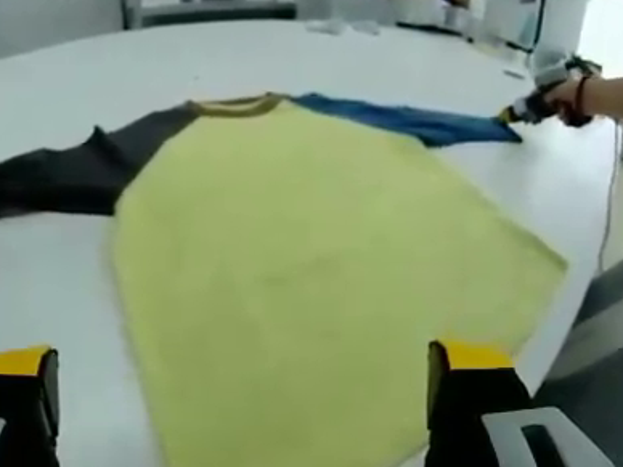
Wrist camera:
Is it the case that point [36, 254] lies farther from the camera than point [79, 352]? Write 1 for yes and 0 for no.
1
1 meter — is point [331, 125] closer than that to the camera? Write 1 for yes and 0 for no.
1
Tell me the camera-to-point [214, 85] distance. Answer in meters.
0.48
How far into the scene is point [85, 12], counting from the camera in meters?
1.66
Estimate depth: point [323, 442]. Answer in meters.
0.15
